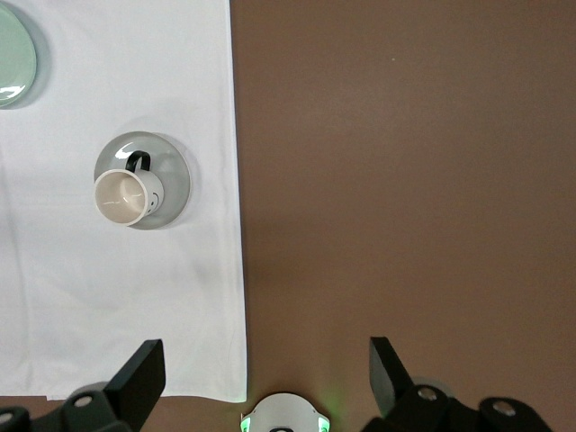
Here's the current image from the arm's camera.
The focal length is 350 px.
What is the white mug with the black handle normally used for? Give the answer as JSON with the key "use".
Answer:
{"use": "drinking"}
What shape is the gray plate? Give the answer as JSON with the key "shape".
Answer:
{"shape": "round"}
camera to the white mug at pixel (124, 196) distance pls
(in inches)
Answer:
24.5 inches
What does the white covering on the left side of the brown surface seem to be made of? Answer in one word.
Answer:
Fabric
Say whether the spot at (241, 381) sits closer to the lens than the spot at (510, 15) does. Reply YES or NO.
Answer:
NO
